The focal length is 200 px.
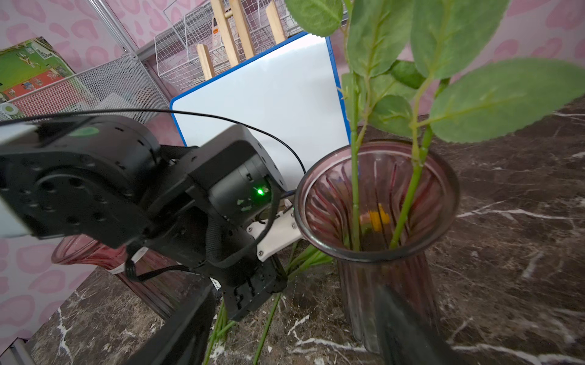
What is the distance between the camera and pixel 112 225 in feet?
0.45

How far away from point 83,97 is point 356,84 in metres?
0.77

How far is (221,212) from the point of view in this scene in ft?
0.54

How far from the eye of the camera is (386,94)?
0.14 m

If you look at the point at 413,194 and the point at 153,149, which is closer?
the point at 413,194

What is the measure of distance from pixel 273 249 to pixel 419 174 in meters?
0.15

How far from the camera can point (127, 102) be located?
25.36 inches

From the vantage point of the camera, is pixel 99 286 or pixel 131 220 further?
pixel 99 286

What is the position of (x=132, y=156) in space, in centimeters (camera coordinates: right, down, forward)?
(-11.0, -1.7, 14.3)

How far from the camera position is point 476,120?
0.10 m

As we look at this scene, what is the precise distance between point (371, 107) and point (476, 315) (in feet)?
0.84

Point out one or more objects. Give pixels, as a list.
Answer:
- flared vase [376,202]

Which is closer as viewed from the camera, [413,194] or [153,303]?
[413,194]

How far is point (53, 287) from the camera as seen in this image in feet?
1.84

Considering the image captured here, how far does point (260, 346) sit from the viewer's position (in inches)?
11.29

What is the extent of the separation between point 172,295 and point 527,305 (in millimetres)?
437

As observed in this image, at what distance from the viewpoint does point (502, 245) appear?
0.26 m

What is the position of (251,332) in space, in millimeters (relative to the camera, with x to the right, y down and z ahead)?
(-58, 209, 307)
